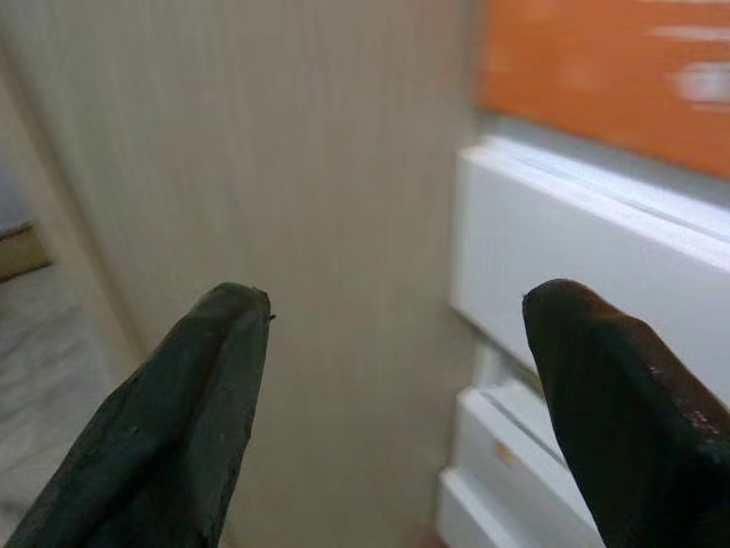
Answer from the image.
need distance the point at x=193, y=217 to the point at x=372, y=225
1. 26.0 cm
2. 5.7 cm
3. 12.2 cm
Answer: 3
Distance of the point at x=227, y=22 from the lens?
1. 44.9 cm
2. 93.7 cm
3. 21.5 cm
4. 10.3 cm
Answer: 3
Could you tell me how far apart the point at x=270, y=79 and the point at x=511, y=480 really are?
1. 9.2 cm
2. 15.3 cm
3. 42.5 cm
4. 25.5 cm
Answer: 3
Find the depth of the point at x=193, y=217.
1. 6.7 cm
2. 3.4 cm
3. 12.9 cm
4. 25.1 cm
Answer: 4
